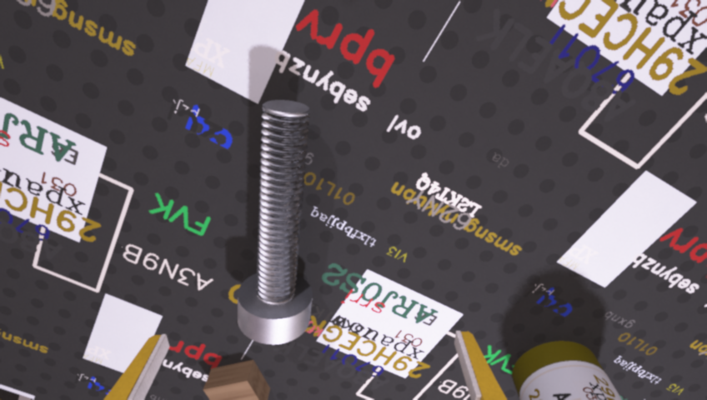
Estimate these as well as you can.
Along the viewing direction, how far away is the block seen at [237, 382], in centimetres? about 25.2 centimetres
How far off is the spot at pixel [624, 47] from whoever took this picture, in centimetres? about 17.4 centimetres
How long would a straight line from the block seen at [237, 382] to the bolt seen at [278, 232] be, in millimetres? about 122 millimetres
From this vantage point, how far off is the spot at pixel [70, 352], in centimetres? about 26.7 centimetres
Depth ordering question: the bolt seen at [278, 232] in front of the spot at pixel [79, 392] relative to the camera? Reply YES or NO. YES
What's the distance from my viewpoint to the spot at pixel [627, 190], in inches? about 8.0 inches
